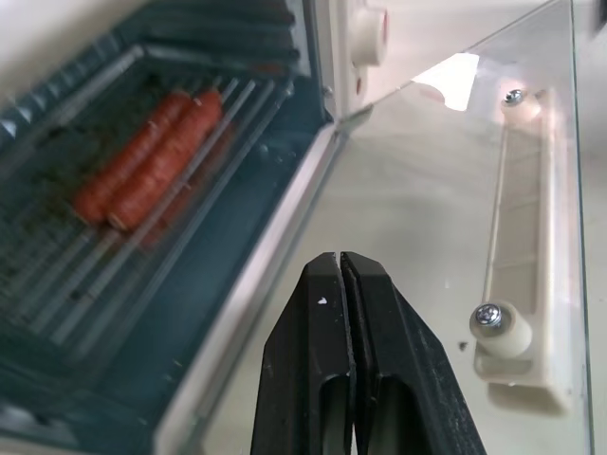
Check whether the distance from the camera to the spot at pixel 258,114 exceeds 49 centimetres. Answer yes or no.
no
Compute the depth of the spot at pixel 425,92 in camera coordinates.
~33.4 centimetres
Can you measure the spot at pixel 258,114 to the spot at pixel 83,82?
~13.2 centimetres
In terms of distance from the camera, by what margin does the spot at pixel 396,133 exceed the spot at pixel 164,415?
~14.3 centimetres
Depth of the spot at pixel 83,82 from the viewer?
~25.8 centimetres
